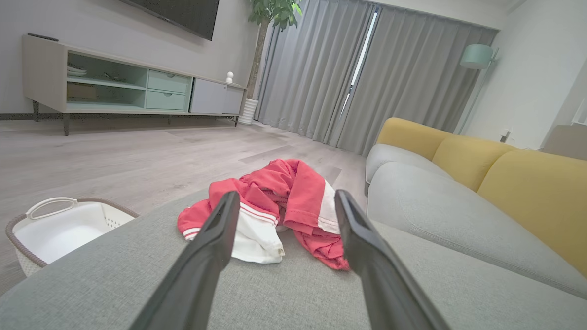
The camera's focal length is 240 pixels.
> In this picture, how far from the camera is the surface at (534, 170), in meters? Number only.
1.11
> what depth is the surface at (180, 154) at
Use meters. Number only.
1.60
> Is the gap between the camera and the surface at (376, 191) smaller than 0.86m? (Y/N)
N
> Are the camera and the surface at (299, 91) separated by more than 5m? (Y/N)
N
